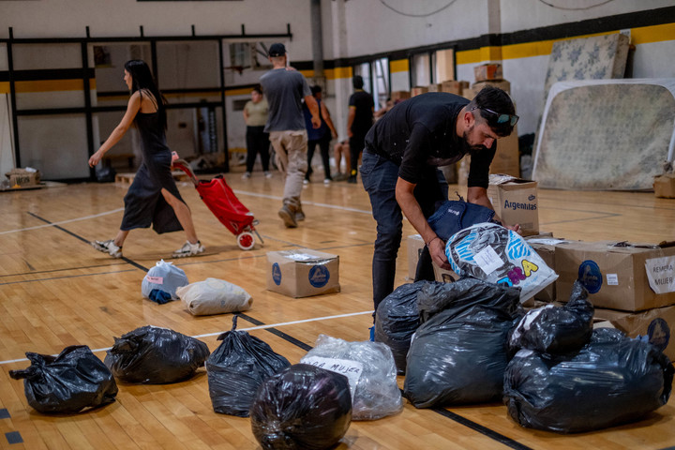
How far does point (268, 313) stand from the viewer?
479 cm

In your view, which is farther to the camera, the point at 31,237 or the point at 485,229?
the point at 31,237

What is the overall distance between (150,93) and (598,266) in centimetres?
402

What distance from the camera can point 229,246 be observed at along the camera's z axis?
24.5 feet

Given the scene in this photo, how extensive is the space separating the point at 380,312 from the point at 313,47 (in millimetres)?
14975

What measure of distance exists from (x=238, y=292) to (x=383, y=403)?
6.48 feet

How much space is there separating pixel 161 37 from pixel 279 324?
13157 millimetres

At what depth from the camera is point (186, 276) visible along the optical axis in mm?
5527

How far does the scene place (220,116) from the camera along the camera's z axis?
1866 centimetres

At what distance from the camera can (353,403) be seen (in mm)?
3035

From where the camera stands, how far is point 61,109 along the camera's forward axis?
16.2 m

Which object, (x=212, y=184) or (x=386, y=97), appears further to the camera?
(x=386, y=97)

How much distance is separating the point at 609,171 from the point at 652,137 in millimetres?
689

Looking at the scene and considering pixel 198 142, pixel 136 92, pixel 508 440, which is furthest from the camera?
pixel 198 142

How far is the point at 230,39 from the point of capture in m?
17.1

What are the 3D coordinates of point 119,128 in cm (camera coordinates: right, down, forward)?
(-167, -74, 628)

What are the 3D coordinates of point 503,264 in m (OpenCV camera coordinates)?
(0.67, 0.16, 3.31)

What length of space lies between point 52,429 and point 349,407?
1158 millimetres

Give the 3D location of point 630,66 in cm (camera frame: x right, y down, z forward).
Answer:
(393, -213, 1098)

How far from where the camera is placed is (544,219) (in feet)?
26.2

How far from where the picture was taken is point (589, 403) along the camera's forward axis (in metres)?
2.76

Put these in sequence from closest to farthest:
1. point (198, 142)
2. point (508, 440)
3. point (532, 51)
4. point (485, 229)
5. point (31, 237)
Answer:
1. point (508, 440)
2. point (485, 229)
3. point (31, 237)
4. point (532, 51)
5. point (198, 142)
